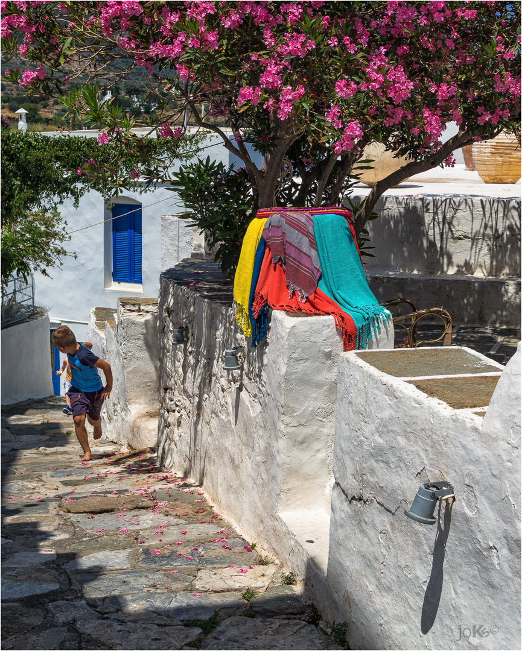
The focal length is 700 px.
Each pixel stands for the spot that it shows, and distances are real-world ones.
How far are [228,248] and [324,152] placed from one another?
1.43m

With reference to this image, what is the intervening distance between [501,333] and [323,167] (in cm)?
280

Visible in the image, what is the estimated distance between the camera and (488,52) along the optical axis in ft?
18.9

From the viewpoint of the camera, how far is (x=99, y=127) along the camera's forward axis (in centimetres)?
590

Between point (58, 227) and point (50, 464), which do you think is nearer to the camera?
point (50, 464)

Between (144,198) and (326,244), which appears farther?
(144,198)

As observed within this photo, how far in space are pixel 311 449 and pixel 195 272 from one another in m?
4.00

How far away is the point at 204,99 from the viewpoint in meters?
6.25

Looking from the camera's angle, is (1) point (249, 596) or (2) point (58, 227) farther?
(2) point (58, 227)

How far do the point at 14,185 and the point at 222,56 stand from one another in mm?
15112

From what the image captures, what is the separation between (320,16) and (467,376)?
130 inches

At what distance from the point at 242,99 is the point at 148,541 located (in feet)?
11.1

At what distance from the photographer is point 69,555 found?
4.88m

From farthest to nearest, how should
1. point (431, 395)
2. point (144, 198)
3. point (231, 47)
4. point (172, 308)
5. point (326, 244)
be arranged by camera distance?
point (144, 198)
point (172, 308)
point (231, 47)
point (326, 244)
point (431, 395)

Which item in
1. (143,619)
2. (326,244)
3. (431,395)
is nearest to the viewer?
(431,395)

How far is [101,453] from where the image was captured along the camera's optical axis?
9.24 m

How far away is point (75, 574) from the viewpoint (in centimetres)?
448

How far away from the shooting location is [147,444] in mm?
8984

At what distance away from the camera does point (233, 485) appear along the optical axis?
217 inches

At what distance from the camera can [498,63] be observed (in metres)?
5.91

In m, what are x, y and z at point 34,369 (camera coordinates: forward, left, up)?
(16.91, 5.50, -1.07)

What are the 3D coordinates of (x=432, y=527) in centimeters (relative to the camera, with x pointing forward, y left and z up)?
(269, -66, -78)

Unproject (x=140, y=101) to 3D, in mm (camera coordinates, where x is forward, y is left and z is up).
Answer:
(7527, 1301, 2417)
